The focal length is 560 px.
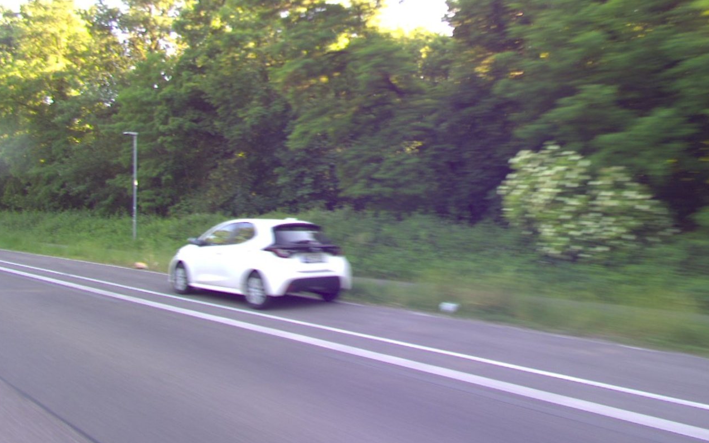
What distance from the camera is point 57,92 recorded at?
42049 mm

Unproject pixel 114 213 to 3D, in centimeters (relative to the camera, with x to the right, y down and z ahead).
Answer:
(-1586, -59, 3819)

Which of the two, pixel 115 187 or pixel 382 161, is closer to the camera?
pixel 382 161

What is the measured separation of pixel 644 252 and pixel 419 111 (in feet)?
28.0

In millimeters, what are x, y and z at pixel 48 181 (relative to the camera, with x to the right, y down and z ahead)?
(-22408, -2867, 42545)

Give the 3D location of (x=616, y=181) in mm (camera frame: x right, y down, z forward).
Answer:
(5591, -812, 11481)

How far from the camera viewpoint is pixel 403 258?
50.0 ft

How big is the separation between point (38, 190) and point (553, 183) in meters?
45.3

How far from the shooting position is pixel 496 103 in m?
16.6

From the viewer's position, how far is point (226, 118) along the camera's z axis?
3131 centimetres

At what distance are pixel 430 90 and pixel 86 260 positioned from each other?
13.5 meters

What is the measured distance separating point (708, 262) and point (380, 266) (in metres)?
7.78

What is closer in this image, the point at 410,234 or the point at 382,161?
the point at 410,234

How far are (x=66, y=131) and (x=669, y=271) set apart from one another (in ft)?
141

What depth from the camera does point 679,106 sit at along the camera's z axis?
11.7 m

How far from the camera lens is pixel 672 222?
11.6 metres

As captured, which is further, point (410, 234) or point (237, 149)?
point (237, 149)

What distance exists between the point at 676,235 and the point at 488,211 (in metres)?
8.00

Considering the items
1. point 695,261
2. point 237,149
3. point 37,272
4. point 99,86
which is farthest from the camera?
point 99,86

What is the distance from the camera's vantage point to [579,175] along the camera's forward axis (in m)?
12.0

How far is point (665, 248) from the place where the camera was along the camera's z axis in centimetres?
1097

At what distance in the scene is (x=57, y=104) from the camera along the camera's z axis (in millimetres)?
42239

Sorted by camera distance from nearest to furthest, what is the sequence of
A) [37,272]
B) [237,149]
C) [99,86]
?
[37,272]
[237,149]
[99,86]
